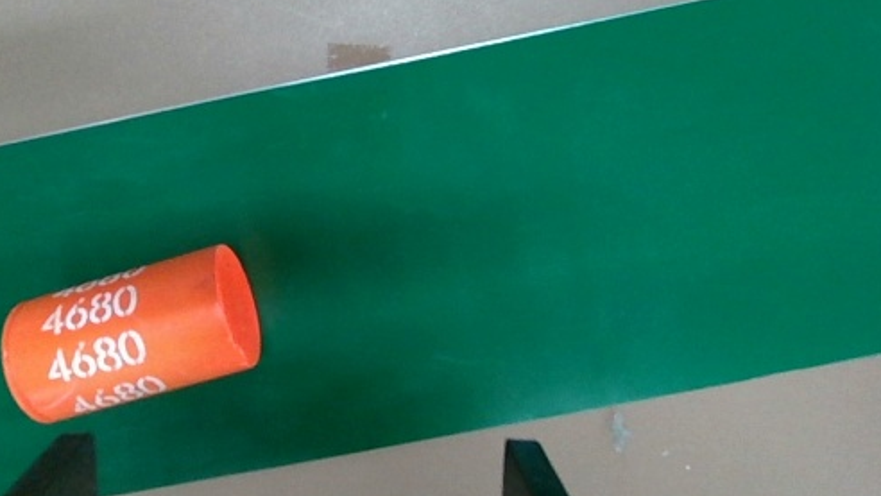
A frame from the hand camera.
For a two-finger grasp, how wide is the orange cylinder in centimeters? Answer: Width-wise, the orange cylinder comes in at 4.1 cm.
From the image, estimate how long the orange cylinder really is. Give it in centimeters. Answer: Taking its longest dimension, the orange cylinder measures about 8.5 cm.
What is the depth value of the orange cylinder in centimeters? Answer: The distance between the camera and the orange cylinder comes out to 22.1 cm.
